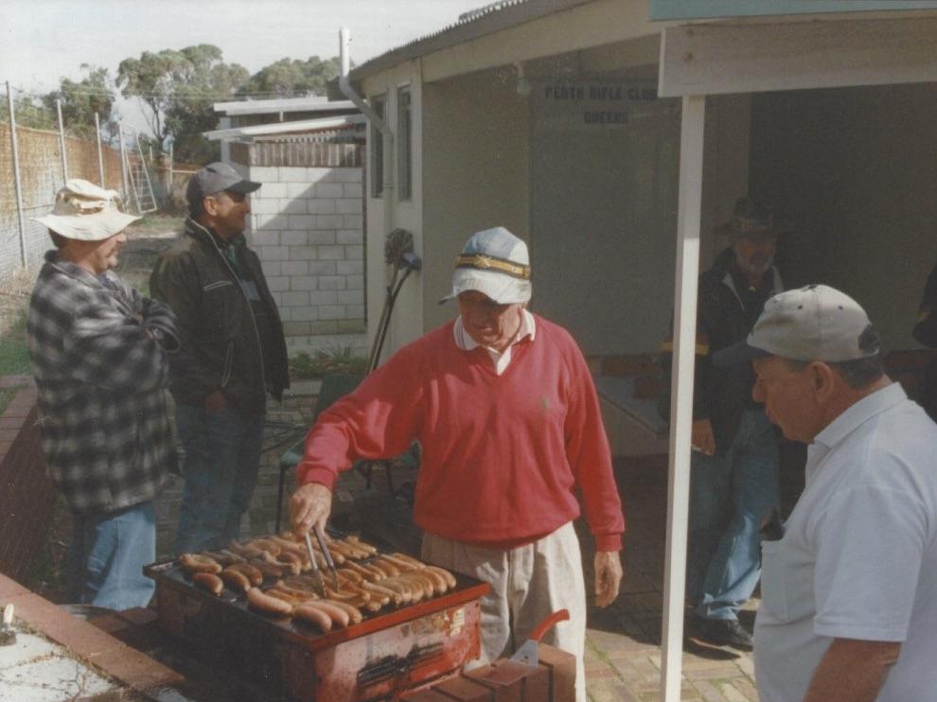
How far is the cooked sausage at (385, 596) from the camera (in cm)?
282.6
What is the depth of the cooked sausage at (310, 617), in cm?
263.5
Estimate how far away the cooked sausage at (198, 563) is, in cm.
306.2
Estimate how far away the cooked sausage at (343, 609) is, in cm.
268.8
